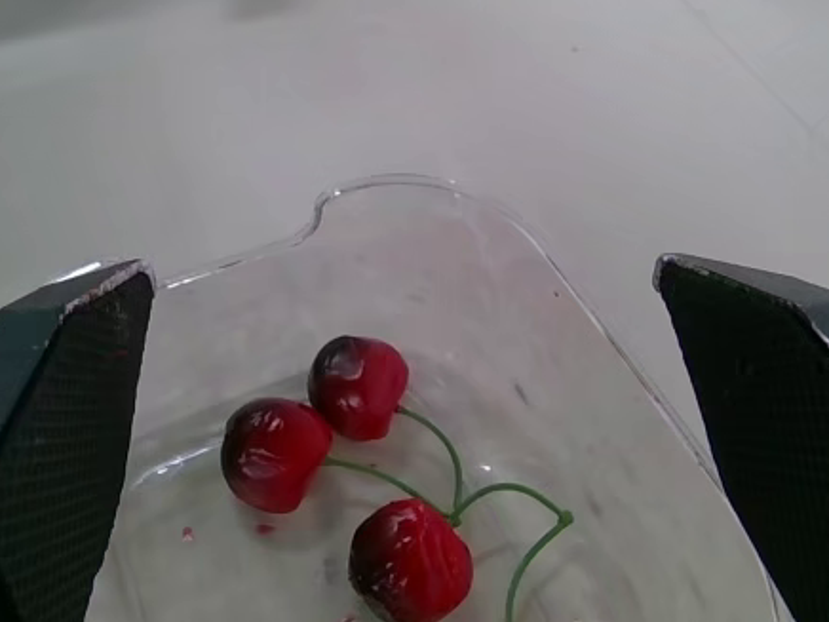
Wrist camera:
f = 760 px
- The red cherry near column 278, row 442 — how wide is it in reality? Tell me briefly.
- roughly 1.1 inches
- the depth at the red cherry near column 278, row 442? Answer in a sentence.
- The camera is 8.3 inches from the red cherry near column 278, row 442.
